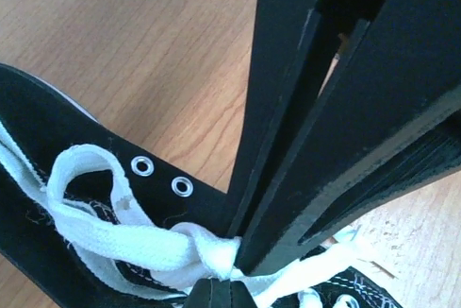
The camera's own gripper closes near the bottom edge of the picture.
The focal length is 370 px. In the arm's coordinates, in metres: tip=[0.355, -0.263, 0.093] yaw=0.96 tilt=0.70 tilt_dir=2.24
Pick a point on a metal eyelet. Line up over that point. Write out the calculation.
Metal eyelet: at (182, 186)
Going straight down, the gripper lands at: (220, 302)
Offset right in the image ≈ -0.005 m
Offset up in the image ≈ 0.038 m
Image right, in the arm's axes = (cos(yaw), sin(yaw)) = (cos(0.96), sin(0.96)) = (0.574, 0.819)
Image up, in the arm's axes = (-sin(yaw), cos(yaw)) = (-0.819, 0.574)
Move = offset right × image right + offset up × image up = -0.005 × (0.574, 0.819) + 0.038 × (-0.819, 0.574) = (-0.034, 0.018) m
Goal = tip + move = (0.355, -0.263) + (-0.034, 0.018) = (0.321, -0.245) m
Distance to move = √((-0.034)² + 0.018²) = 0.038 m
Lined up to begin with (within 0.02 m)? 0.038 ≥ 0.02, so no
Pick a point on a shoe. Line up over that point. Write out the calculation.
Shoe: at (27, 200)
Going straight down, the gripper lands at: (220, 302)
Offset right in the image ≈ -0.060 m
Offset up in the image ≈ 0.030 m
Image right, in the arm's axes = (cos(yaw), sin(yaw)) = (cos(0.96), sin(0.96)) = (0.574, 0.819)
Image up, in the arm's axes = (-sin(yaw), cos(yaw)) = (-0.819, 0.574)
Move = offset right × image right + offset up × image up = -0.060 × (0.574, 0.819) + 0.030 × (-0.819, 0.574) = (-0.059, -0.032) m
Goal = tip + move = (0.355, -0.263) + (-0.059, -0.032) = (0.296, -0.295) m
Distance to move = √((-0.059)² + (-0.032)²) = 0.067 m
Lined up to begin with (within 0.02 m)? 0.067 ≥ 0.02, so no
